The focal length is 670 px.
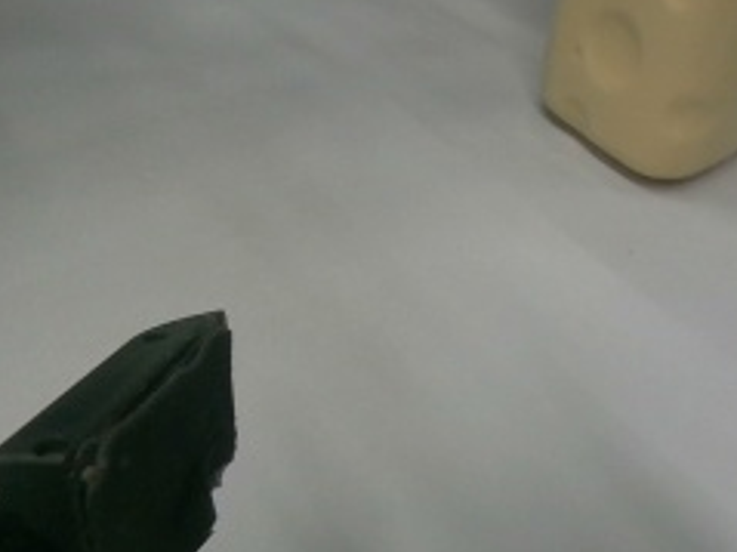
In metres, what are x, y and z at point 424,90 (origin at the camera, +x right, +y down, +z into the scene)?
(0.026, -0.082, 0.302)

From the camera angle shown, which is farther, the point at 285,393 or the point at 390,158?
the point at 390,158

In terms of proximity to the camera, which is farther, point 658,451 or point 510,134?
point 510,134

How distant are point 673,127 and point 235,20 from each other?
0.21 metres

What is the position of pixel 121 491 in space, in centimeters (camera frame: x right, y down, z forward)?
(-2.4, 2.1, 6.7)

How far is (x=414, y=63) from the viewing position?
1.040 ft

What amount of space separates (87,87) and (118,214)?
0.263 feet

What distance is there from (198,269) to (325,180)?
2.40 inches

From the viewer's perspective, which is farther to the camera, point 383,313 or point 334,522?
point 383,313

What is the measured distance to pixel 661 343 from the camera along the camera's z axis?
208mm

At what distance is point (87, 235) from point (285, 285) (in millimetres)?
69

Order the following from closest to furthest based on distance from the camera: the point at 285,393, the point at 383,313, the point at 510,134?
the point at 285,393 → the point at 383,313 → the point at 510,134

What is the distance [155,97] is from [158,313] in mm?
116

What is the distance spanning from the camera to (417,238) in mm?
238

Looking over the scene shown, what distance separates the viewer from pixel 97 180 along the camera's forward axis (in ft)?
0.83

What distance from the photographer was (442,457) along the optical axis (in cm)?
18.0

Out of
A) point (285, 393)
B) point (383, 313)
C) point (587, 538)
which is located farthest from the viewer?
point (383, 313)

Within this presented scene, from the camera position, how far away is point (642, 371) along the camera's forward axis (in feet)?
0.66

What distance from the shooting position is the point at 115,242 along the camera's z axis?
0.763 feet

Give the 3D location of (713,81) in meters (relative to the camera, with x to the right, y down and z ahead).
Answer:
(0.119, -0.067, 0.222)

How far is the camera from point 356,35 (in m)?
0.33

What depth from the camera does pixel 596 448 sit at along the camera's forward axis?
0.599 ft

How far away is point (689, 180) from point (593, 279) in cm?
7.8
